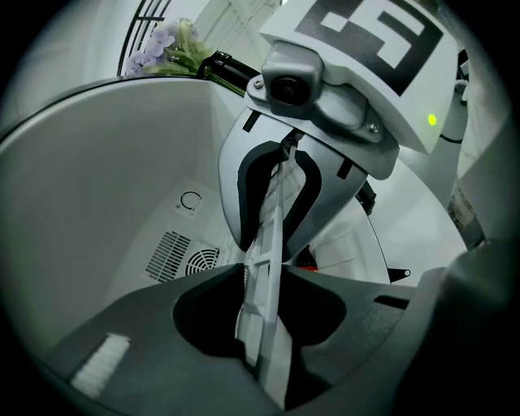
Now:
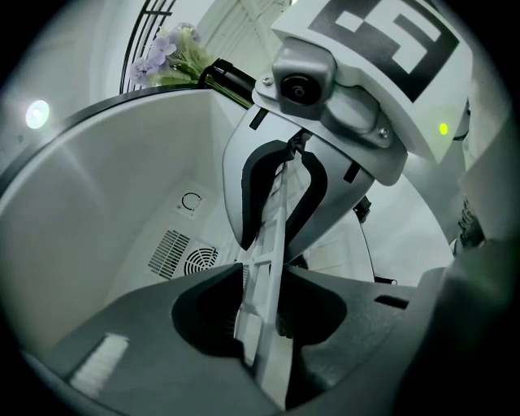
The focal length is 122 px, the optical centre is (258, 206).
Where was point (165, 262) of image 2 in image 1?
[164, 266]
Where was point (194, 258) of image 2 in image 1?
[196, 261]
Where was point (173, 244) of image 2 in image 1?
[172, 247]
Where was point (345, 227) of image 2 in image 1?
[353, 220]
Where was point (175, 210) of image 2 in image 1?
[174, 210]
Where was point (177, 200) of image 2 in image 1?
[176, 199]
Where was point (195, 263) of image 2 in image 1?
[197, 266]
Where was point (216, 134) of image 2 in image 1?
[216, 127]
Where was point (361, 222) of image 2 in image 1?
[368, 214]
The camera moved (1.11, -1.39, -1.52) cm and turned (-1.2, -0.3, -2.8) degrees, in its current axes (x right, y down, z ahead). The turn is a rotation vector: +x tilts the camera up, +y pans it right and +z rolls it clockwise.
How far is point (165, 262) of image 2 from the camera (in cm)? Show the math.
Match in image 1: (164, 266)
Lens distortion: too large to triangulate
Estimated depth ~ 18.0 cm
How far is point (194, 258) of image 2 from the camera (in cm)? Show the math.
Match in image 1: (196, 261)
Lens distortion: too large to triangulate
Estimated depth ~ 20.9 cm
